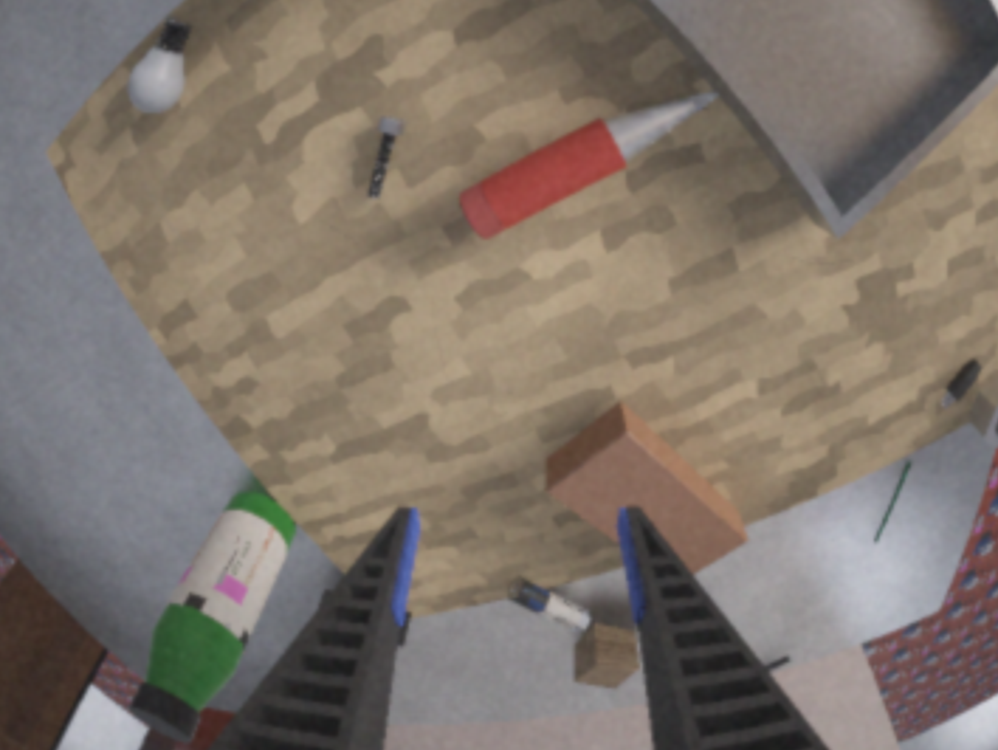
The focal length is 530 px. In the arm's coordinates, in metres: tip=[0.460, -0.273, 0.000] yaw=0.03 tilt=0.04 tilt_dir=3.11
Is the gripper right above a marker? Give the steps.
Marker: pixel (570, 164)
Where the gripper would land: (529, 331)
Offset right in the image ≈ 0.013 m
Offset up in the image ≈ 0.066 m
Image right, in the arm's axes = (cos(yaw), sin(yaw)) = (cos(0.03), sin(0.03)) = (1.000, 0.030)
Image up, in the arm's axes = (-sin(yaw), cos(yaw)) = (-0.030, 1.000)
Move = offset right * image right + offset up * image up = 0.013 * (1.000, 0.030) + 0.066 * (-0.030, 1.000) = (0.011, 0.066) m
New position = tip + move = (0.460, -0.273) + (0.011, 0.066) = (0.471, -0.207) m
Length of the move = sqrt(0.011^2 + 0.066^2) = 0.067 m
Lined up (within 0.02 m)? 0.067 >= 0.02, so no
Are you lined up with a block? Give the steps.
Block: pixel (647, 477)
Where the gripper would land: (529, 331)
Offset right in the image ≈ 0.047 m
Offset up in the image ≈ -0.052 m
Image right, in the arm's axes = (cos(yaw), sin(yaw)) = (cos(0.03), sin(0.03)) = (1.000, 0.030)
Image up, in the arm's axes = (-sin(yaw), cos(yaw)) = (-0.030, 1.000)
Move = offset right * image right + offset up * image up = 0.047 * (1.000, 0.030) + (-0.052) * (-0.030, 1.000) = (0.049, -0.051) m
New position = tip + move = (0.460, -0.273) + (0.049, -0.051) = (0.509, -0.324) m
Length of the move = sqrt(0.049^2 + (-0.051)^2) = 0.071 m
Lined up (within 0.02 m)? 0.071 >= 0.02, so no
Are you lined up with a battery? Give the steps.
Battery: pixel (548, 604)
Where the gripper would land: (529, 331)
Offset right in the image ≈ 0.011 m
Offset up in the image ≈ -0.154 m
Image right, in the arm's axes = (cos(yaw), sin(yaw)) = (cos(0.03), sin(0.03)) = (1.000, 0.030)
Image up, in the arm's axes = (-sin(yaw), cos(yaw)) = (-0.030, 1.000)
Move = offset right * image right + offset up * image up = 0.011 * (1.000, 0.030) + (-0.154) * (-0.030, 1.000) = (0.016, -0.154) m
New position = tip + move = (0.460, -0.273) + (0.016, -0.154) = (0.476, -0.427) m
Length of the move = sqrt(0.016^2 + (-0.154)^2) = 0.155 m
Lined up (within 0.02 m)? 0.155 >= 0.02, so no
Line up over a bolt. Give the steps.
Bolt: pixel (384, 153)
Where the gripper would land: (529, 331)
Offset right in the image ≈ -0.048 m
Offset up in the image ≈ 0.069 m
Image right, in the arm's axes = (cos(yaw), sin(yaw)) = (cos(0.03), sin(0.03)) = (1.000, 0.030)
Image up, in the arm's axes = (-sin(yaw), cos(yaw)) = (-0.030, 1.000)
Move = offset right * image right + offset up * image up = -0.048 * (1.000, 0.030) + 0.069 * (-0.030, 1.000) = (-0.050, 0.068) m
New position = tip + move = (0.460, -0.273) + (-0.050, 0.068) = (0.410, -0.205) m
Length of the move = sqrt((-0.050)^2 + 0.068^2) = 0.084 m
Lined up to begin with (within 0.02 m)? 0.084 >= 0.02, so no
